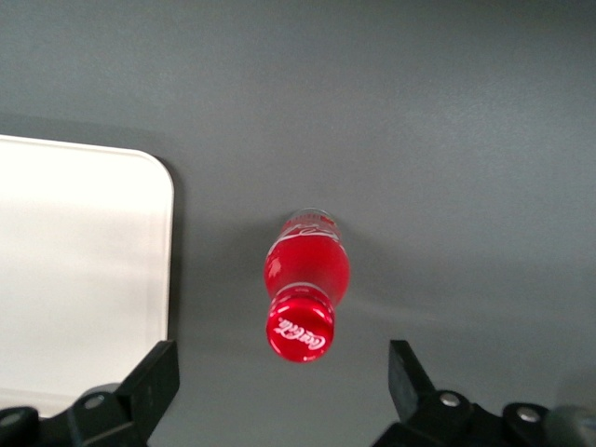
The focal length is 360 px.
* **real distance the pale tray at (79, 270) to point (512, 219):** 388 millimeters
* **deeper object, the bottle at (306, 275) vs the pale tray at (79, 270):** the pale tray
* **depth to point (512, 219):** 311 millimeters
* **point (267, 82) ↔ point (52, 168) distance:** 200 millimeters
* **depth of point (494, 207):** 309 millimeters
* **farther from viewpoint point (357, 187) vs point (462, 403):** point (357, 187)
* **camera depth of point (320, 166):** 307 millimeters
